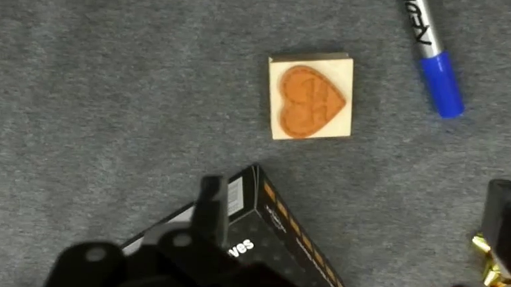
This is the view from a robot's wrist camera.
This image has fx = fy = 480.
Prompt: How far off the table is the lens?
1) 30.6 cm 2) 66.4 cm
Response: 1)

